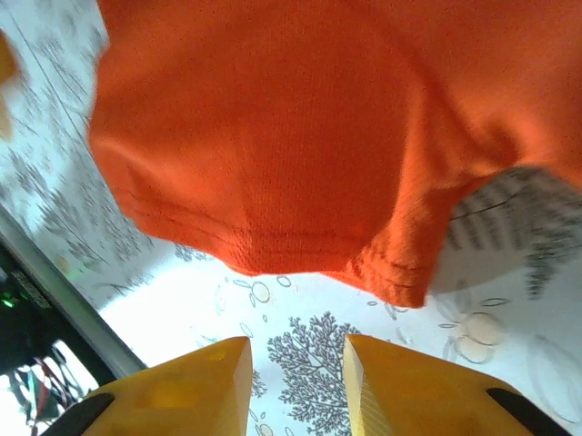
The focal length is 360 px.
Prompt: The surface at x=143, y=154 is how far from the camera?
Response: 133 millimetres

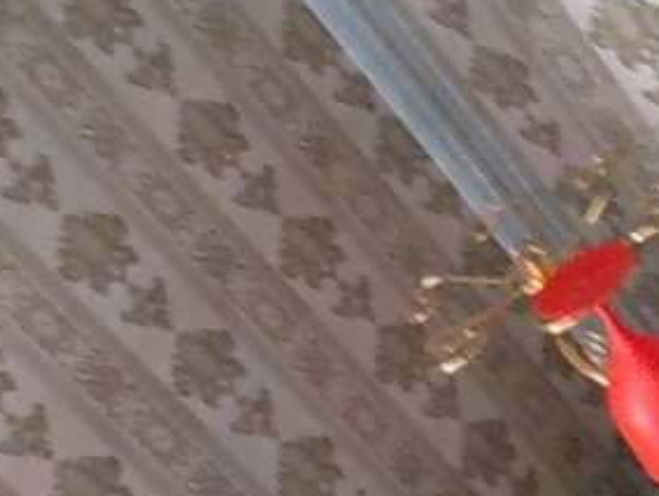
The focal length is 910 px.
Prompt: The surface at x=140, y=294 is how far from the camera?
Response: 735 millimetres

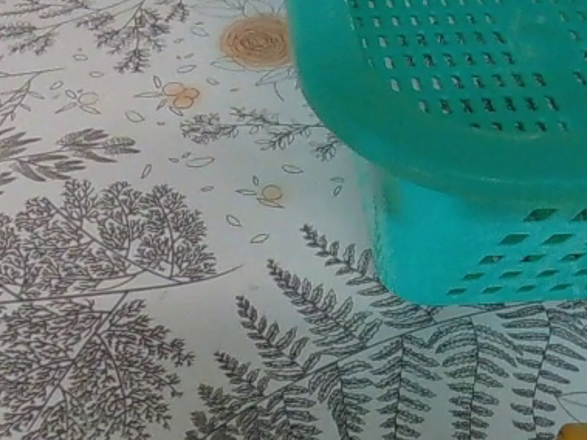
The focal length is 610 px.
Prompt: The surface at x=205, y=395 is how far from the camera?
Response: 179 millimetres

